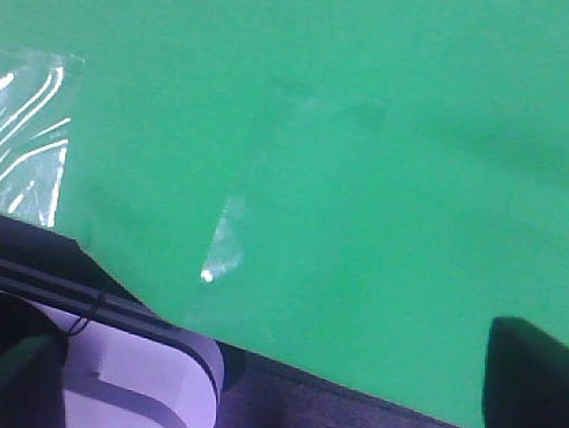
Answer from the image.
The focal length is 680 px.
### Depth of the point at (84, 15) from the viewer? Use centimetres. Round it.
About 32cm.

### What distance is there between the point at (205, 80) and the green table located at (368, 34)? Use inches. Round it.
About 3in.

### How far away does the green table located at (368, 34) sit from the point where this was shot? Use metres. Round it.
About 0.32m.

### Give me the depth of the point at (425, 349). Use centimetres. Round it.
About 33cm.

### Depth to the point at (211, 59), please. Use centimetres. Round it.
About 32cm.

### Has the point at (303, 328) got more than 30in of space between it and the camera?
No.

